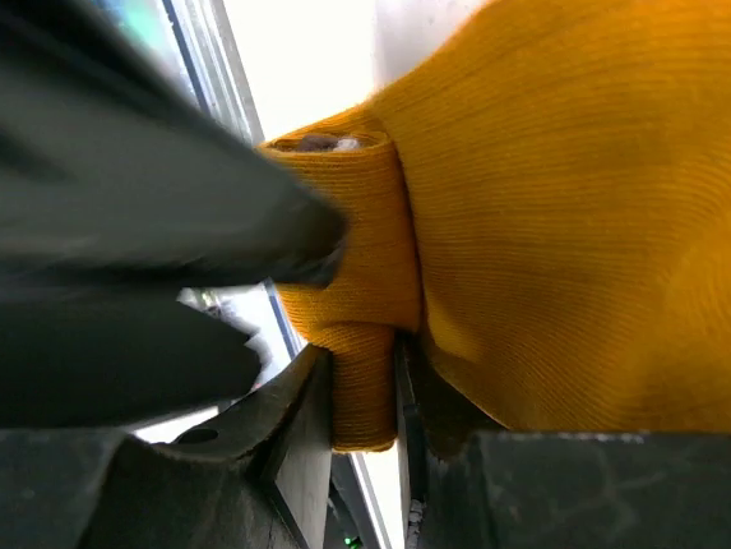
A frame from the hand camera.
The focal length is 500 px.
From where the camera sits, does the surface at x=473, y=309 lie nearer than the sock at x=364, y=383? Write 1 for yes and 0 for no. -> 1
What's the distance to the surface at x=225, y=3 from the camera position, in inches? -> About 7.6 in.
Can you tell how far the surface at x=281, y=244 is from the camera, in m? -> About 0.067 m.
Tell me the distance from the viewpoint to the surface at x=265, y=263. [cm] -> About 6.6 cm.
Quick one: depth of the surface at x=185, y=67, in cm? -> About 27.4 cm.
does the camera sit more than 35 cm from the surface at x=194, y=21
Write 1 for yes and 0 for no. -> 0
